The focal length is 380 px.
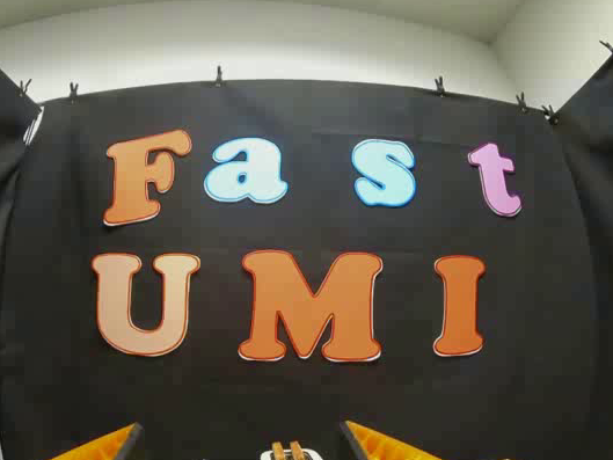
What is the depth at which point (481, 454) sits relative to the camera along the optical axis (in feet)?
2.513

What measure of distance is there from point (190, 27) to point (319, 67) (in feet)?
2.668

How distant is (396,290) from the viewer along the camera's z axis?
0.876 metres

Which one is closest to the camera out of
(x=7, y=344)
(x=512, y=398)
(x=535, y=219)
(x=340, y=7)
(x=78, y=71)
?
(x=7, y=344)

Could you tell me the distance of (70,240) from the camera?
0.848 metres

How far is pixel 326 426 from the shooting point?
0.741m

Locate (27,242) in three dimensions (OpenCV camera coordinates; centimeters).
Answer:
(-73.4, 1.9, 81.3)

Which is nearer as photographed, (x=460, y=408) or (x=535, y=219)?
(x=460, y=408)

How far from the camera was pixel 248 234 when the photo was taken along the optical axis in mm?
887

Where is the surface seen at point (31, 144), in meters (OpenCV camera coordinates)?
(-0.839, -0.343, 0.941)

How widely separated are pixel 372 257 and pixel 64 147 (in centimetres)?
95.2

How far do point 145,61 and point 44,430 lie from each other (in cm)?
194.7

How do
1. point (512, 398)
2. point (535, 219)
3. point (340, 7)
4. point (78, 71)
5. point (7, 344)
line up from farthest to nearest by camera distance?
point (340, 7)
point (78, 71)
point (535, 219)
point (512, 398)
point (7, 344)

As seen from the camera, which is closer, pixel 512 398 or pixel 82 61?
pixel 512 398

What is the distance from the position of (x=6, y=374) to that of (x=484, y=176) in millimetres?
1492

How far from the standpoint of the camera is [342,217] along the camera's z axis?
932mm

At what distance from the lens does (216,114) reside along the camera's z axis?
1.057 metres

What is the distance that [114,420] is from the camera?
2.285 feet

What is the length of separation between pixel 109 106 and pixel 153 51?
984mm

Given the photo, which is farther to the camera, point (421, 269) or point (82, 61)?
point (82, 61)

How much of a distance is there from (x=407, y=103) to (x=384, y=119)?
0.146 metres

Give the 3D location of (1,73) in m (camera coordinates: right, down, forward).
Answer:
(-0.903, -0.611, 0.800)

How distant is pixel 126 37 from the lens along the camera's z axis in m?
1.775
